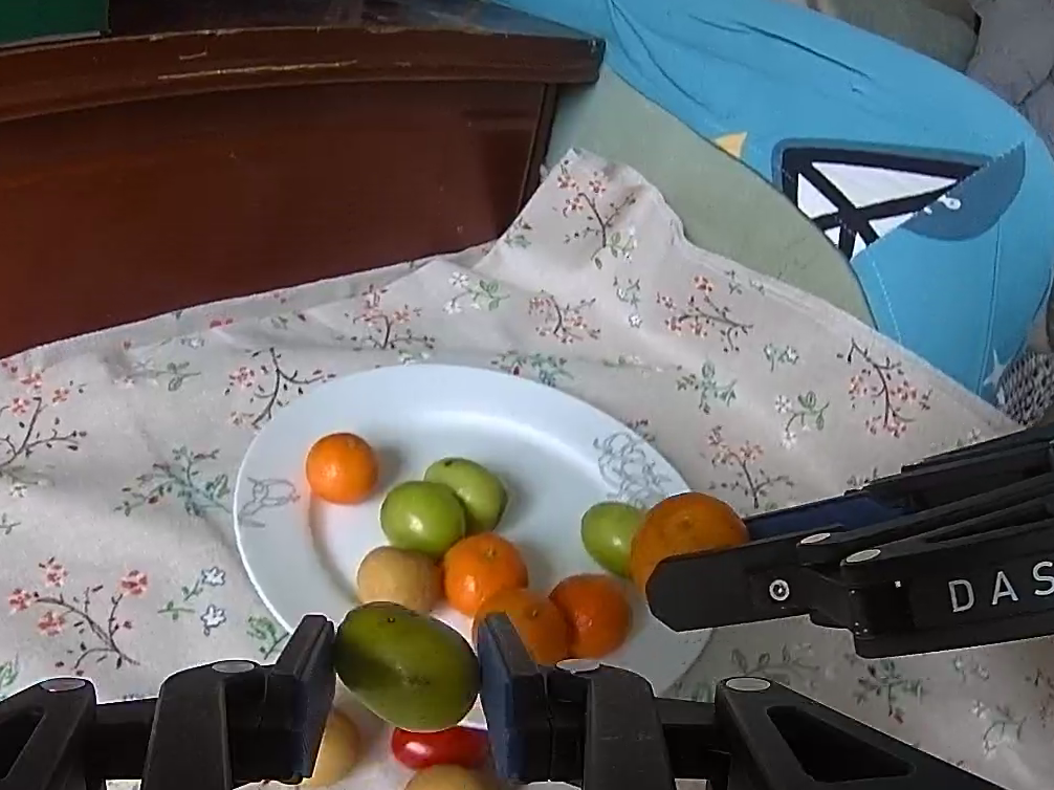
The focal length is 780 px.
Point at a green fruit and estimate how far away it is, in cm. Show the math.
Position in the image: (408, 664)
Opposite edges: (385, 720), (424, 615)
Size in the image = sqrt((424 - 385)^2 + (720 - 615)^2) = 112 px
True size: about 2.3 cm
Depth = focal length * true size / size in the image = 780 * 2.3 / 112 = 16.0 cm
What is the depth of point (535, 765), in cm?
10.9
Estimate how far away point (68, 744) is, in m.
0.080
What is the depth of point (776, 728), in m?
0.083
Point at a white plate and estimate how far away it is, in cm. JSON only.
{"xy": [558, 456], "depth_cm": 37.0}
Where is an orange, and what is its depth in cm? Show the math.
Position in the image: (483, 565)
Opposite edges: (444, 589), (517, 550)
Size in the image = sqrt((517 - 444)^2 + (589 - 550)^2) = 83 px
True size: about 3.0 cm
Depth = focal length * true size / size in the image = 780 * 3.0 / 83 = 28.2 cm
